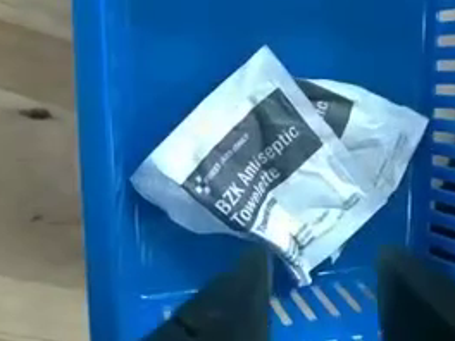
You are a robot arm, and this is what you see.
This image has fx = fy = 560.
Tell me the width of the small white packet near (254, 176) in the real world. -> 51 millimeters or so.
